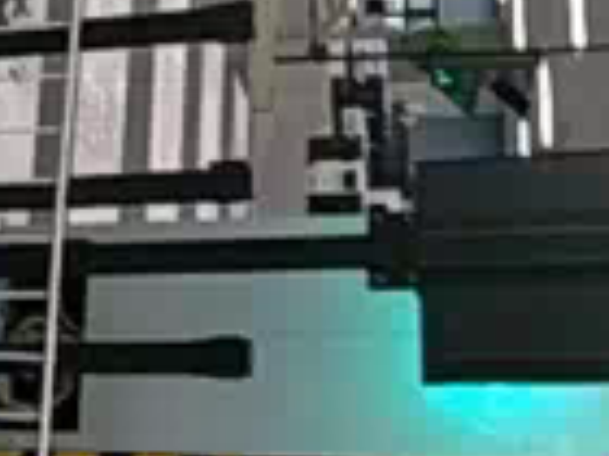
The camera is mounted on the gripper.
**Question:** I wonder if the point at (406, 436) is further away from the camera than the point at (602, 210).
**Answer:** yes

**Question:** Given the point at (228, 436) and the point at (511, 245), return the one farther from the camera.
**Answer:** the point at (228, 436)

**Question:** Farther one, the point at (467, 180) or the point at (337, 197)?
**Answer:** the point at (337, 197)

